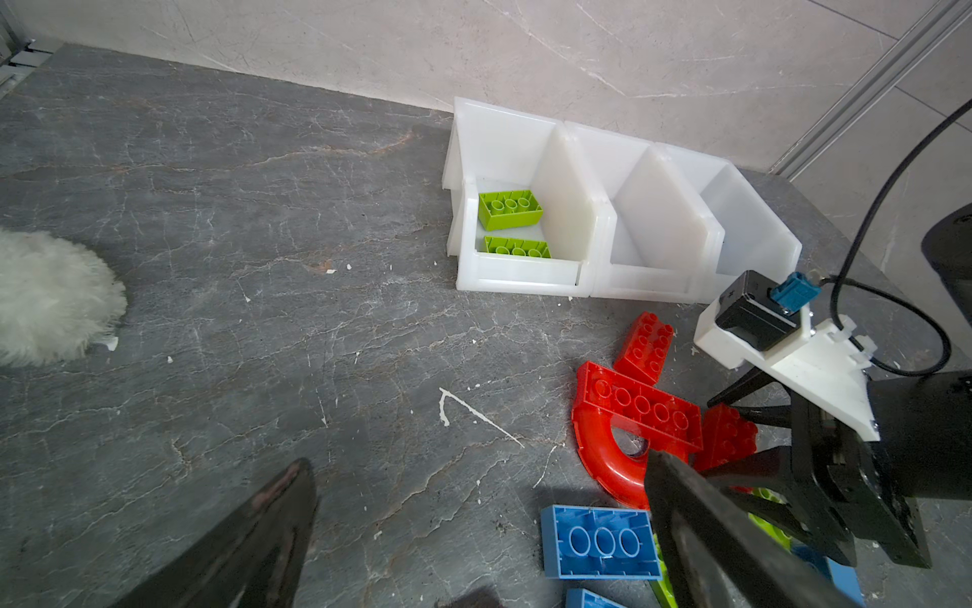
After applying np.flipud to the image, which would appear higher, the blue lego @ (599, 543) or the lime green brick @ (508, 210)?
the blue lego
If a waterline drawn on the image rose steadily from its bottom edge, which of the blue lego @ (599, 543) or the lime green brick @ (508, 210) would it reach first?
the blue lego
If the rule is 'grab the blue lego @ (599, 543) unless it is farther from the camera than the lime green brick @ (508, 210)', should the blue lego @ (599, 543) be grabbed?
yes
